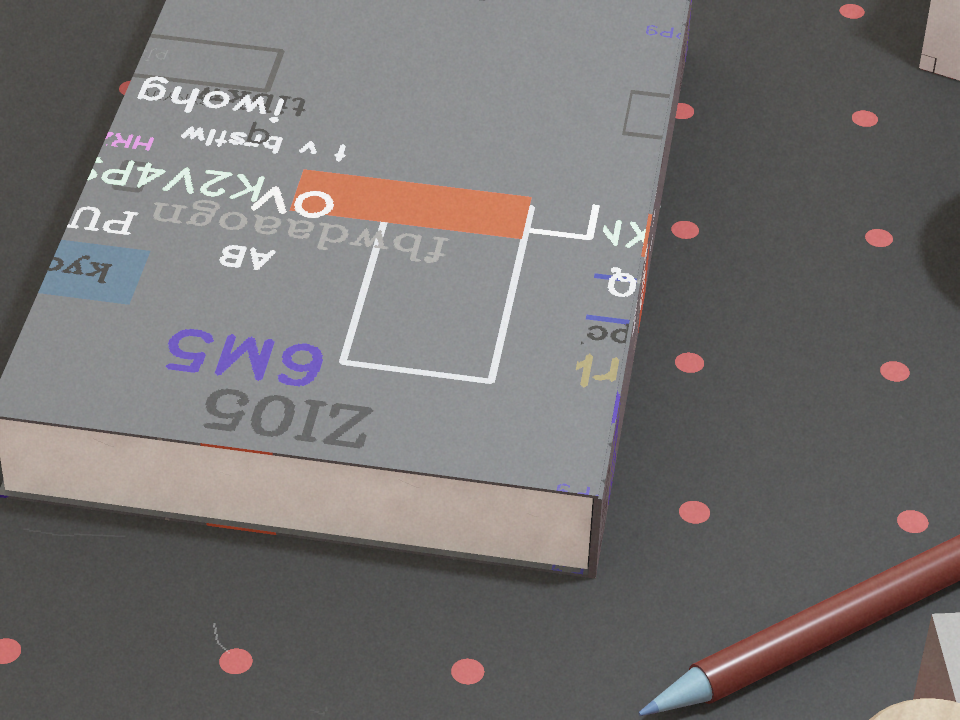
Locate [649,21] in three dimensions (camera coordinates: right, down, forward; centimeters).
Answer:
(5.2, -10.4, 77.8)

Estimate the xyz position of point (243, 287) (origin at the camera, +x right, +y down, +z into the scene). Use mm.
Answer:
(-64, -20, 684)

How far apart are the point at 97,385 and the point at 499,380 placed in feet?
0.342

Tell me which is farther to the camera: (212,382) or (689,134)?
(689,134)

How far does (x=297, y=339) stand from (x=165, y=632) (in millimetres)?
87

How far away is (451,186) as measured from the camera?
717mm

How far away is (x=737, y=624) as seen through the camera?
0.641m

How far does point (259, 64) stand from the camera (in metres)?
0.757

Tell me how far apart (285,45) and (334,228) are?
87 millimetres

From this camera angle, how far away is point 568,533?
25.37 inches

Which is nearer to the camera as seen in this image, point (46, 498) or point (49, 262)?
point (46, 498)

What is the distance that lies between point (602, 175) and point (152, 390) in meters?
0.151

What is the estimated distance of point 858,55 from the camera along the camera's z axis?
0.819 m

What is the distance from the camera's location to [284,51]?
0.762 meters

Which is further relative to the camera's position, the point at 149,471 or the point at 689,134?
the point at 689,134

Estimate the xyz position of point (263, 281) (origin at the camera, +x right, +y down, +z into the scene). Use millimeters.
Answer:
(-59, -21, 686)

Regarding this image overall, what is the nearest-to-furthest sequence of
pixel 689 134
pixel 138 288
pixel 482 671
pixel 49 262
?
pixel 482 671, pixel 138 288, pixel 49 262, pixel 689 134

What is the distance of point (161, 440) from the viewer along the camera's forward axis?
2.108ft

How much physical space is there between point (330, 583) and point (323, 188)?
0.126 meters

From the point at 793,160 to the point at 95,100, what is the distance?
218mm

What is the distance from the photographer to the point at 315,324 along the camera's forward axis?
2.211 ft

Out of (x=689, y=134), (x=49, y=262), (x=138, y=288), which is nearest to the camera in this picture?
(x=138, y=288)

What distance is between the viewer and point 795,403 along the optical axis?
70.0cm
